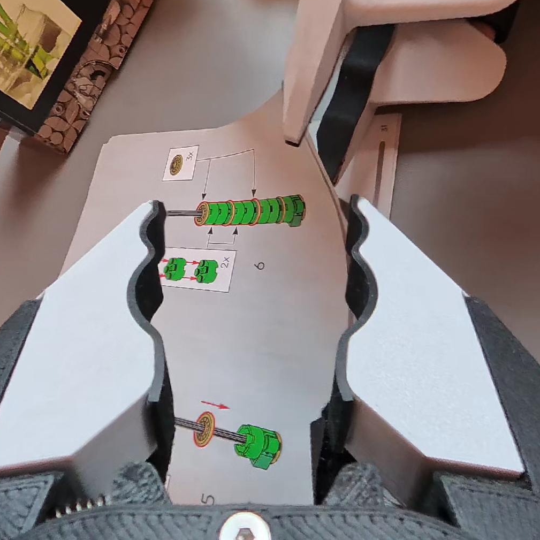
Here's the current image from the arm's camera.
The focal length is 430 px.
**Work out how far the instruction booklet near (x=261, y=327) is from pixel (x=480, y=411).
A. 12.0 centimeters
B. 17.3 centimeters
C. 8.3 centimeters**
A

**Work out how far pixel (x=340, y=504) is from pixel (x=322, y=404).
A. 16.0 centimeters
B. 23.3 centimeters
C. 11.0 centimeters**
C

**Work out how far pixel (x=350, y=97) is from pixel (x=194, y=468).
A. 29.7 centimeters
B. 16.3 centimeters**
B

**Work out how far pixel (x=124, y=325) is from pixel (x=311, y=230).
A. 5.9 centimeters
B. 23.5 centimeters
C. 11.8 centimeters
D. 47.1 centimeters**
C

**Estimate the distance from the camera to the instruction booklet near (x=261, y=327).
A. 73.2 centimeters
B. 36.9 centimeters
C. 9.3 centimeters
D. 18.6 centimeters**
D

